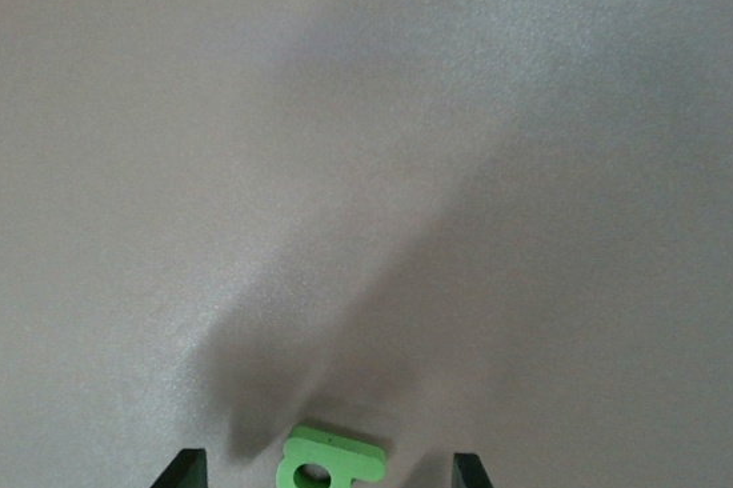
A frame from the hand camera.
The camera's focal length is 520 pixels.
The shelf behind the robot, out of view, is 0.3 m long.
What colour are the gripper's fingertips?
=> Black
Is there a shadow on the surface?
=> Yes, there is.
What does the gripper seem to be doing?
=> It seems to be moving in to pick up a small object.
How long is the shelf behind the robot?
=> 0.3 m
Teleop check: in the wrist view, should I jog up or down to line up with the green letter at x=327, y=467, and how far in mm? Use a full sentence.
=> Viewed through the wrist-mounted camera, the green letter at x=327, y=467 is displaced vertically from the gripper's boresight by 6 millimeters up.
